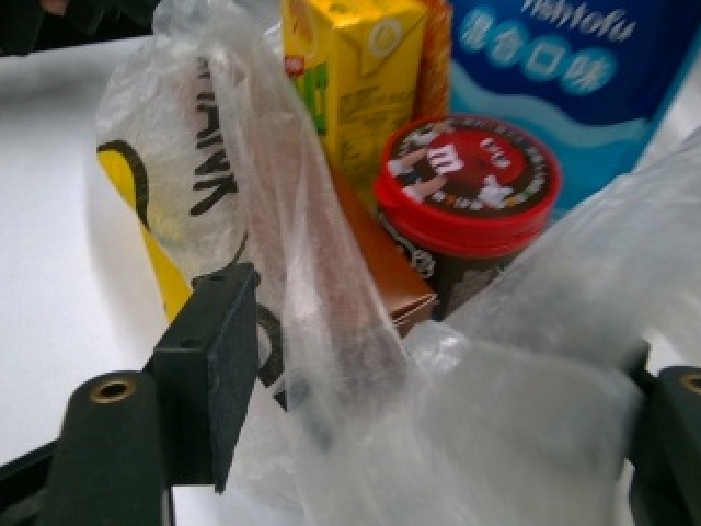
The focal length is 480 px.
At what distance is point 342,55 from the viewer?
0.605ft

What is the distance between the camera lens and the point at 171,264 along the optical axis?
18.3cm

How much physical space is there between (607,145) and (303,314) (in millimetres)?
135

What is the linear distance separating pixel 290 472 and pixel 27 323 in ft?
0.461

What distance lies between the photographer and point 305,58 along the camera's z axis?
21.3 cm

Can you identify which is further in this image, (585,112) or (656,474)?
(585,112)

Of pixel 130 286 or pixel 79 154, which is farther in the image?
pixel 79 154

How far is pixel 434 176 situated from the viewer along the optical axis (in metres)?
0.165

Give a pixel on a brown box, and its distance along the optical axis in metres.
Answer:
(380, 264), 0.166 metres

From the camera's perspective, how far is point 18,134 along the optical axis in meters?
0.299

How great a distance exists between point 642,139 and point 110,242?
244 millimetres

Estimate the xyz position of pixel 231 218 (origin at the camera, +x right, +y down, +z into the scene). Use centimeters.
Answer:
(-4.4, -1.7, 17.5)

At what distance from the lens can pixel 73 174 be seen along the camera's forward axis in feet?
0.907

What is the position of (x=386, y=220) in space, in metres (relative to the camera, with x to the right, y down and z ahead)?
(0.013, -0.015, 0.174)

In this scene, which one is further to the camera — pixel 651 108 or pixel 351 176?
pixel 351 176

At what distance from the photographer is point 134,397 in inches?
2.48

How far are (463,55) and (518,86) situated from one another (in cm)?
2.7

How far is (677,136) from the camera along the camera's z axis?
320 millimetres
